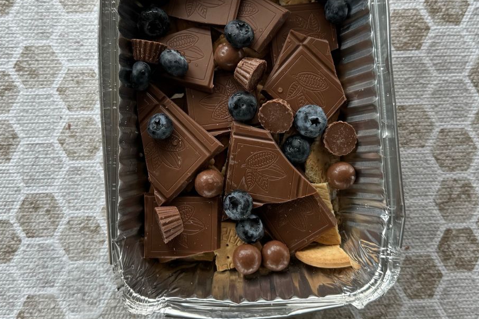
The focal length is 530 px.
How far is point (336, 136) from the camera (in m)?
0.27
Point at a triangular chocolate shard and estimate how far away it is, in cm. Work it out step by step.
Location: (173, 148)
Opposite edges: (155, 86), (183, 187)
Apparent size = sqrt((183 - 155)^2 + (187 - 86)^2) = 105 px
Physical size ≈ 5.4 cm
Depth = focal length * physical size / apparent size = 530 * 5.4 / 105 = 27.3 cm
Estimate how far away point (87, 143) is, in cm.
30.8
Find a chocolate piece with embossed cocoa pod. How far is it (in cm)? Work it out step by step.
Location: (262, 167)
Opposite edges: (230, 139), (296, 197)
Apparent size = sqrt((296 - 230)^2 + (197 - 139)^2) = 88 px
Physical size ≈ 4.5 cm
Depth = focal length * physical size / apparent size = 530 * 4.5 / 88 = 27.1 cm
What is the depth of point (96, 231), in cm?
30.6
